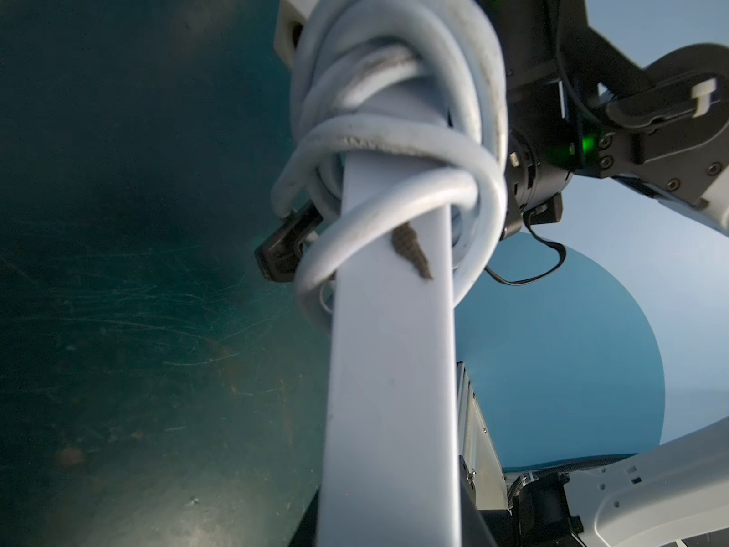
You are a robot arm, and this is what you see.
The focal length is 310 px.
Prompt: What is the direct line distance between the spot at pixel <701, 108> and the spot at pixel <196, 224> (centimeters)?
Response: Around 25.8 centimetres, point to point.

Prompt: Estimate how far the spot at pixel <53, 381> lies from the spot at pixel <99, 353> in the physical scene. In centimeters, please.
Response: roughly 1.4 centimetres

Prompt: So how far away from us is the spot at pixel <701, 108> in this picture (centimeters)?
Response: That's 14.1 centimetres.

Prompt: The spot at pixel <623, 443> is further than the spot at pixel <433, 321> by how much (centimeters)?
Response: That's about 48.6 centimetres.

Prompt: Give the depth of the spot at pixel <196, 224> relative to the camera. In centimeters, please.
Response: About 17.2 centimetres from the camera.

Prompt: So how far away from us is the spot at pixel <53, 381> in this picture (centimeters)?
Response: Approximately 10.9 centimetres.

